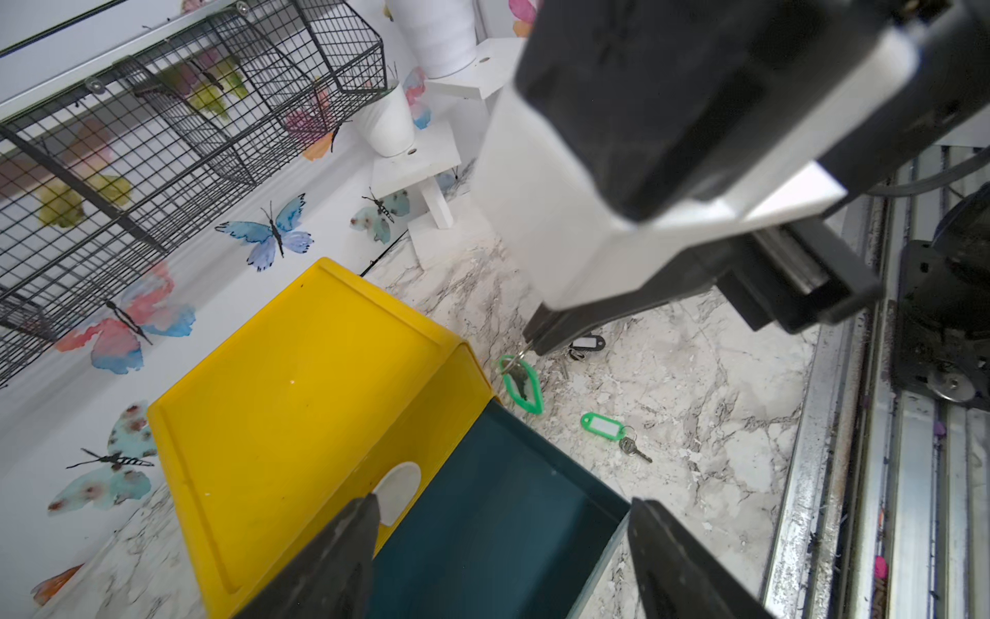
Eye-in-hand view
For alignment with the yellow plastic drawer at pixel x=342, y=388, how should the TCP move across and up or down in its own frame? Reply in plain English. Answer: The alignment correction needed for the yellow plastic drawer at pixel x=342, y=388 in gripper coordinates is 107 mm left and 60 mm down.
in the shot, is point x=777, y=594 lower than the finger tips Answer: Yes.
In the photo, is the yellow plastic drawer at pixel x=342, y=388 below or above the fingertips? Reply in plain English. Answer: The yellow plastic drawer at pixel x=342, y=388 appears above the fingertips in the photo.
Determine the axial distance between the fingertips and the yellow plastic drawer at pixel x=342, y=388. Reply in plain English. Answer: Around 127 mm to go.
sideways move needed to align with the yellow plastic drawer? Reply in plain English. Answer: 107 mm left to line up with the yellow plastic drawer.
